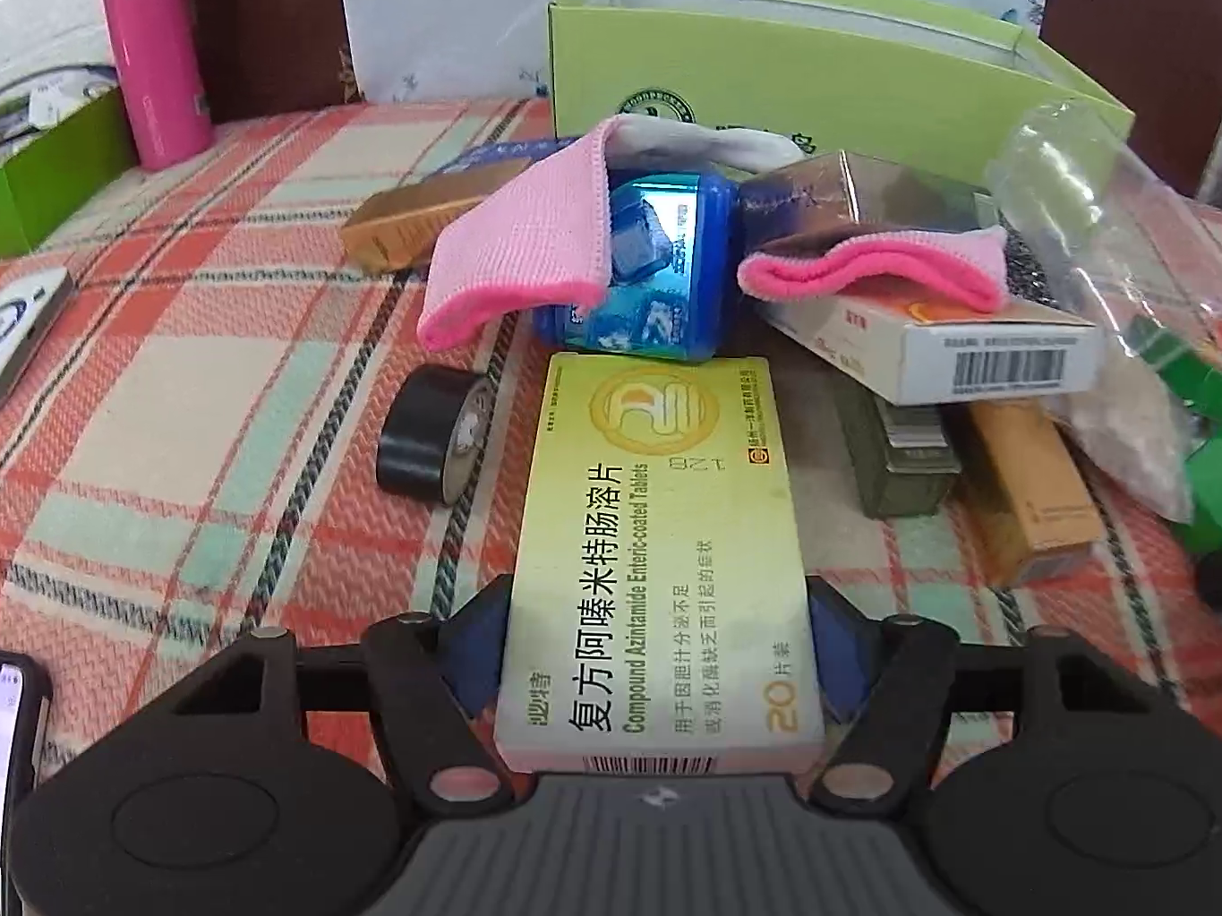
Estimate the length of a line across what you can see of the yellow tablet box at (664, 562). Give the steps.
Real size ≈ 6.1 cm
Edges: (515, 560), (803, 564)
Size in the image = √((803 − 515)² + (564 − 560)²) = 288 px
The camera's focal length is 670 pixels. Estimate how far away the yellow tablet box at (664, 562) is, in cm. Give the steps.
Depth = focal length × real size ÷ size in the image = 670 × 6.1 ÷ 288 = 14.2 cm
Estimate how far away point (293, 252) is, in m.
0.259
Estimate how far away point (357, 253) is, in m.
0.241
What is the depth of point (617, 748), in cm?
10.8
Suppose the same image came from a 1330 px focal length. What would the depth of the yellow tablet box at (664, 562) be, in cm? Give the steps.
Depth = focal length × real size ÷ size in the image = 1330 × 6.1 ÷ 288 = 28.2 cm
